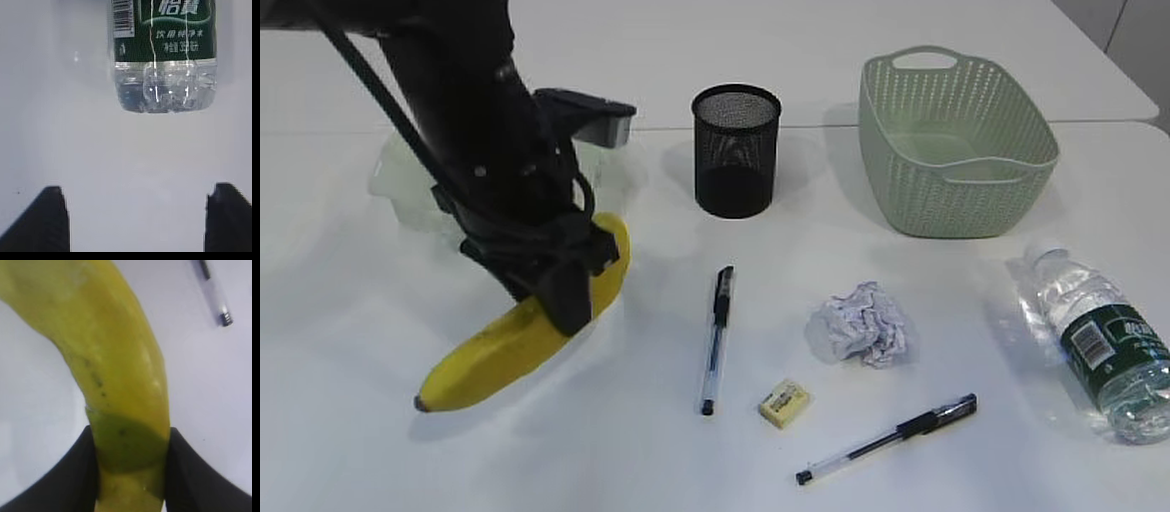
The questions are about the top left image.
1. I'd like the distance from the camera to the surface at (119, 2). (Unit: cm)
26.8 cm
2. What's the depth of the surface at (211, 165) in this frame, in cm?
33.2 cm
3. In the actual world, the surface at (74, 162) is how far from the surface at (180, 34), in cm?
11.9 cm
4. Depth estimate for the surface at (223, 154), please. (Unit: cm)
33.1 cm
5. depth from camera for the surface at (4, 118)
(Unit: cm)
32.2 cm
